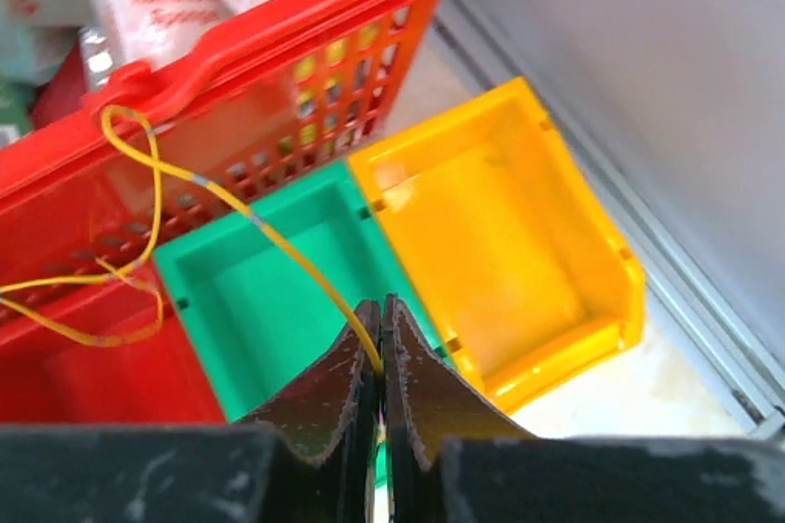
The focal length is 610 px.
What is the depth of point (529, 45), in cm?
48.1
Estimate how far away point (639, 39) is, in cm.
37.6
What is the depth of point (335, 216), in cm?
40.9
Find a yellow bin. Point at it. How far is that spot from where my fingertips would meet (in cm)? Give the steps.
Where the fingertips would meet: pixel (382, 311), depth ≈ 14.9 cm
Yellow bin: pixel (526, 278), depth ≈ 42.1 cm
Ahead = object depth − fingertip depth = 42.1 − 14.9 = 27.2 cm
Right of the fingertips ≈ 9.3 cm
Down from the fingertips ≈ 1.4 cm
Distance = √(ahead² + right² + down²) = √(27.2² + 9.3² + 1.4²) = 28.8 cm
